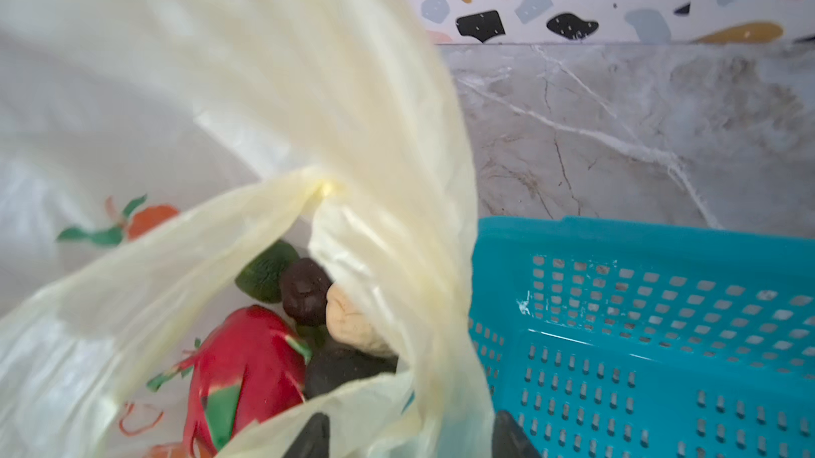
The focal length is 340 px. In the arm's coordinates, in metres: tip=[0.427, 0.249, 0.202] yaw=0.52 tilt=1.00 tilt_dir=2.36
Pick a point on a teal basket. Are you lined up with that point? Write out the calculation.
Teal basket: pixel (690, 359)
Where the gripper would land if it went straight down: (502, 424)
Error right in the image ≈ 0.120 m
Error up in the image ≈ 0.033 m
Image right, in the arm's axes = (cos(yaw), sin(yaw)) = (cos(0.52), sin(0.52)) = (0.868, 0.497)
Image up, in the arm's axes = (-sin(yaw), cos(yaw)) = (-0.497, 0.868)
Move = error right × image right + error up × image up = 0.120 × (0.868, 0.497) + 0.033 × (-0.497, 0.868) = (0.088, 0.088) m
New position = tip + move = (0.427, 0.249) + (0.088, 0.088) = (0.515, 0.337) m
Distance to move = √(0.088² + 0.088²) = 0.124 m
Lined up (within 0.02 m)? 0.124 ≥ 0.02, so no
